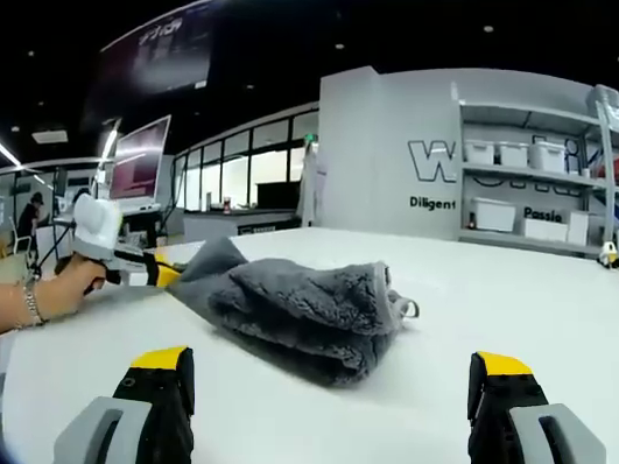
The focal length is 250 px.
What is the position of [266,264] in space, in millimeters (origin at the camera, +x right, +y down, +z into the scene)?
(-40, 30, 228)

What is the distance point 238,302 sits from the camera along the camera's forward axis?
0.723 ft

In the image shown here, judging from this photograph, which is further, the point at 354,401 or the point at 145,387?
the point at 354,401

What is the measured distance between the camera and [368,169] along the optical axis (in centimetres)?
272.7

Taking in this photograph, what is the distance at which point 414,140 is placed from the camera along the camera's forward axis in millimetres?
2461

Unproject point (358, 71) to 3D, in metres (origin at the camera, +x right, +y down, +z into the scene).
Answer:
(0.580, -2.052, 2.625)

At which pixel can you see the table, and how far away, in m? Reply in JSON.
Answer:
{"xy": [499, 301], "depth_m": 0.284}

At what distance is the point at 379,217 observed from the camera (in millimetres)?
2784

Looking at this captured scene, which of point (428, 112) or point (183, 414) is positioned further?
point (428, 112)

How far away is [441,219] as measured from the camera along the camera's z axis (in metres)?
2.39

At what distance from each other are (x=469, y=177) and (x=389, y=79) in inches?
60.10

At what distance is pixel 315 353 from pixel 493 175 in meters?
2.67

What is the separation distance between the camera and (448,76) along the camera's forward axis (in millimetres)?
2105

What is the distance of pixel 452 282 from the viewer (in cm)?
38.6

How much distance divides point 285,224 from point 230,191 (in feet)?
9.57

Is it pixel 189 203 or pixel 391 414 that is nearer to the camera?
pixel 391 414

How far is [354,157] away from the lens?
280.2cm

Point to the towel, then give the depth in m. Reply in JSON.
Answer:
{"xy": [301, 301], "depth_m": 0.175}

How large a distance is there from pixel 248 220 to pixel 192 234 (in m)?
0.83
